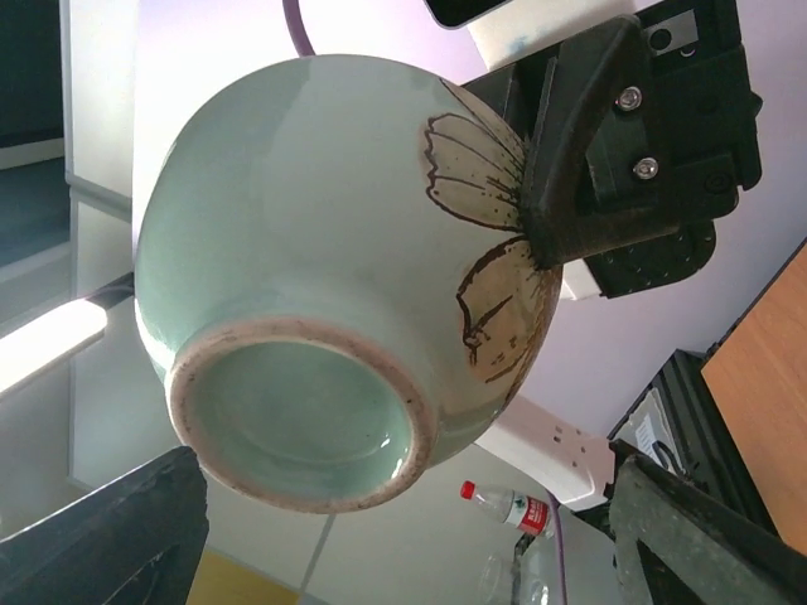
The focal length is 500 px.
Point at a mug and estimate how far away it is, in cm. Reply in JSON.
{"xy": [346, 303], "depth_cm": 8.6}
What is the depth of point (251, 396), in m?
0.098
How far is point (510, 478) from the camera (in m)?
1.024
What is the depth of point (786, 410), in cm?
48.3
